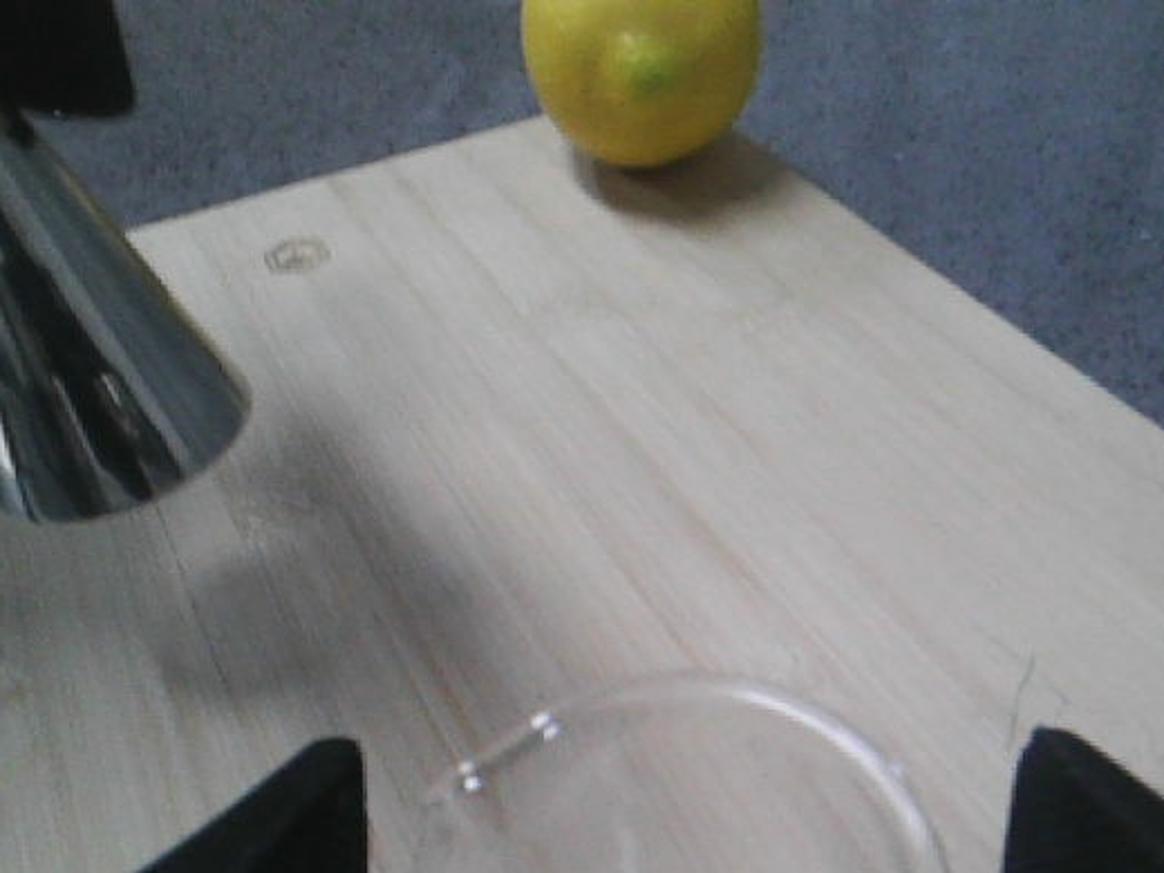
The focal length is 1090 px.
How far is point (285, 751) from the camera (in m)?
0.186
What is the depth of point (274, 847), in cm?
9.0
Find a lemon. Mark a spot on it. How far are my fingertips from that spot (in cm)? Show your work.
Where the fingertips would meet: at (710, 810), depth ≈ 11.7 cm
Lemon: at (643, 79), depth ≈ 27.1 cm
Forward = object depth - fingertip depth = 27.1 - 11.7 = 15.4 cm
Right of the fingertips ≈ -1.6 cm
Down from the fingertips ≈ -13.9 cm
Total distance = sqrt(forward^2 + right^2 + down^2) = sqrt(15.4^2 + (-1.6)^2 + (-13.9)^2) = 20.8 cm
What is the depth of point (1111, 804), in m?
0.096
